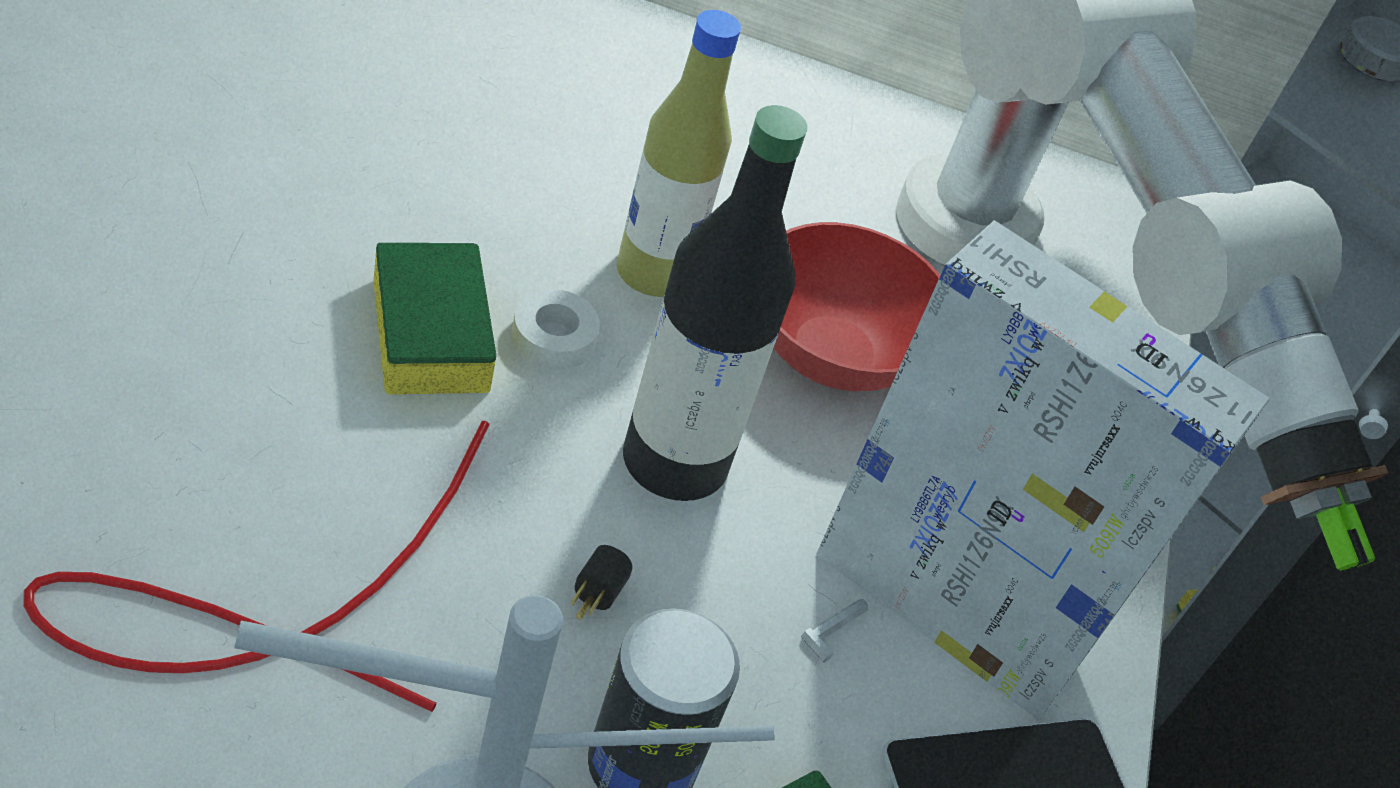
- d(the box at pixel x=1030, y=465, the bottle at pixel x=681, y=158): 34.9 cm
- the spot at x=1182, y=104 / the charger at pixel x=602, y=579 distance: 50.6 cm
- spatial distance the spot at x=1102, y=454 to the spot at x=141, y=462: 59.4 cm
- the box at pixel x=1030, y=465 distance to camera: 92.4 cm
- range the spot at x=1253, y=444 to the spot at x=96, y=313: 77.8 cm
